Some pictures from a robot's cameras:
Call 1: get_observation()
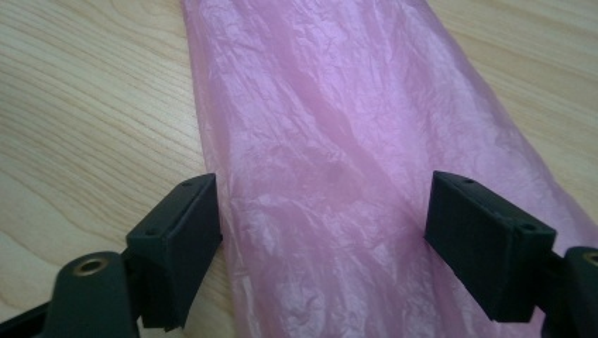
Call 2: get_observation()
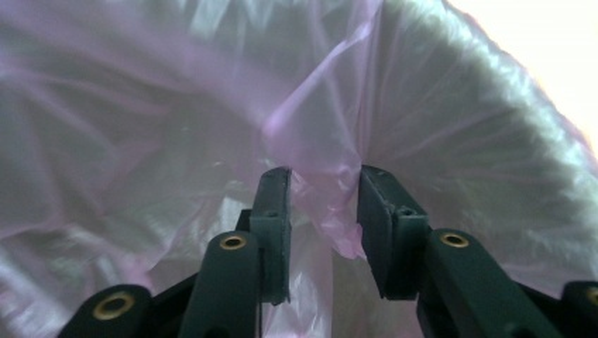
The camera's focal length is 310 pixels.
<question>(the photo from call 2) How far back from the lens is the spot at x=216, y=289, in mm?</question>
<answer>54</answer>
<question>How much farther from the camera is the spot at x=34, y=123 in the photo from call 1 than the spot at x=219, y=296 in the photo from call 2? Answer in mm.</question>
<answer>73</answer>
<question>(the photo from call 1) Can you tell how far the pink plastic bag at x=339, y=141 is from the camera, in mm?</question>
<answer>100</answer>
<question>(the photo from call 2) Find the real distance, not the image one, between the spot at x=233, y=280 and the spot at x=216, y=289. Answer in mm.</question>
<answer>3</answer>
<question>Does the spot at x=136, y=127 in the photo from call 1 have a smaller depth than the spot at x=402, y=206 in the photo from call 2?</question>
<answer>No</answer>
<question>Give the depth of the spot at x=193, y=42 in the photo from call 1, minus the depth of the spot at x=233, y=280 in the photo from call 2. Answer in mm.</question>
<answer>88</answer>
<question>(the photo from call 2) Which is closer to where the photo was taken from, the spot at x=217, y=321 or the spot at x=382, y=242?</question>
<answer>spot at x=217, y=321</answer>
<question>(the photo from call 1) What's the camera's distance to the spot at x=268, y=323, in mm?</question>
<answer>78</answer>
